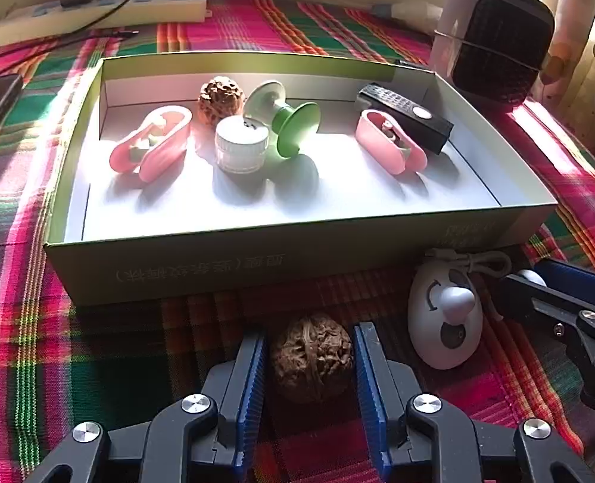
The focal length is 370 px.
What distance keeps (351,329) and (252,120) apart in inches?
4.58

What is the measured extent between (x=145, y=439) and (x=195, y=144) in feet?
0.521

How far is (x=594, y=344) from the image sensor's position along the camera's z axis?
0.302 ft

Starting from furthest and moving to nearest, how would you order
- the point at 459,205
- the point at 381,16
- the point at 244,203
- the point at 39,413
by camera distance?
the point at 381,16 > the point at 459,205 > the point at 244,203 > the point at 39,413

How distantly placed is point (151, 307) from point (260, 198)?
0.075m

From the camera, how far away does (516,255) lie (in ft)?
0.615

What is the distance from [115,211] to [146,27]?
0.877 ft

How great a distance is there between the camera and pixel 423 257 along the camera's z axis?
150mm

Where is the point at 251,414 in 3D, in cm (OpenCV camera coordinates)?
(-1.2, 4.3, 8.3)

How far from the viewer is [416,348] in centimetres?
12.9

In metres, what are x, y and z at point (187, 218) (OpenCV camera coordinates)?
(-0.049, -0.010, 0.158)

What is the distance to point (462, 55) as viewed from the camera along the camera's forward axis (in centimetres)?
27.4

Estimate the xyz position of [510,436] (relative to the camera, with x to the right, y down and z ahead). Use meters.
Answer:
(0.049, 0.045, 0.066)

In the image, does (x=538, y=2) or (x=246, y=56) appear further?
(x=538, y=2)

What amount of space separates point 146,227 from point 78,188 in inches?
1.43

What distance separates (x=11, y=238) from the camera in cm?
13.2

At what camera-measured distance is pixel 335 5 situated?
0.487 m

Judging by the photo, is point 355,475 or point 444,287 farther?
point 444,287

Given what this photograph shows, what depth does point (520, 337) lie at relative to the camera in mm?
151

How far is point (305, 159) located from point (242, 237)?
0.098 meters

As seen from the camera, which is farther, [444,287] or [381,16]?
[381,16]

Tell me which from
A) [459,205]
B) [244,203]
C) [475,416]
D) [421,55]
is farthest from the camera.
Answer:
[421,55]

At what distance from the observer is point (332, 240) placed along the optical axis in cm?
13.1
